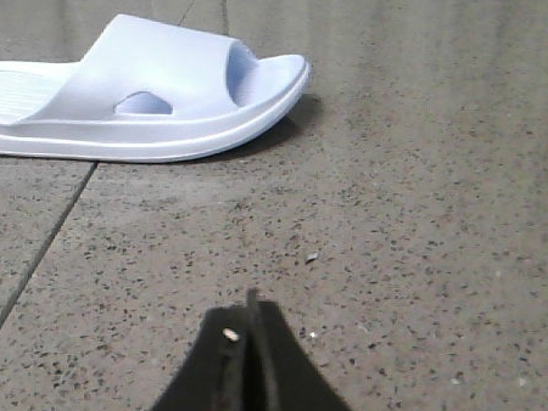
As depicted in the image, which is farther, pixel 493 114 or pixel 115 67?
pixel 493 114

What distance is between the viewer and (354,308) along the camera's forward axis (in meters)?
0.223

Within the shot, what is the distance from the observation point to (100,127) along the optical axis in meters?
0.319

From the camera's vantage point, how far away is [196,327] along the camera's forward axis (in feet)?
0.709

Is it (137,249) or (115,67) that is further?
(115,67)

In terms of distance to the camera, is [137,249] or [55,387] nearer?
[55,387]

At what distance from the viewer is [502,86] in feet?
1.305

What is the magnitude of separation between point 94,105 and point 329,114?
142 millimetres

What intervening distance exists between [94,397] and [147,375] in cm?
1.8

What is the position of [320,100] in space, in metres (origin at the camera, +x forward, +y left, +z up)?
(0.393, -0.030, 0.069)

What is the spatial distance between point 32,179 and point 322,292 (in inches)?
6.99

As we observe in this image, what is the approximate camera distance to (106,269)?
0.808 ft

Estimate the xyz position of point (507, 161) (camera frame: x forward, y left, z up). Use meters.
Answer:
(0.314, -0.117, 0.023)

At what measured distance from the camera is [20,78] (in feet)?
1.223

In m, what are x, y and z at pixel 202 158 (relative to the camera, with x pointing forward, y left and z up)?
(0.329, 0.039, 0.026)

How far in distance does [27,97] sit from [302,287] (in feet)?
0.715

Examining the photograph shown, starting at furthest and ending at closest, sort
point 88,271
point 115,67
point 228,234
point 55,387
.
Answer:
point 115,67 → point 228,234 → point 88,271 → point 55,387

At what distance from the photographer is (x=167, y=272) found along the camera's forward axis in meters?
0.243

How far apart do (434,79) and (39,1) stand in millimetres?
481

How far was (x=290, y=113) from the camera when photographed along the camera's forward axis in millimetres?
376

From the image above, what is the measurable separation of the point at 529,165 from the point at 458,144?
0.038 metres

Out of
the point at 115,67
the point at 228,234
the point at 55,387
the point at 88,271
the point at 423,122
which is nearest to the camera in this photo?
the point at 55,387

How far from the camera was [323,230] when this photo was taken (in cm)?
26.6
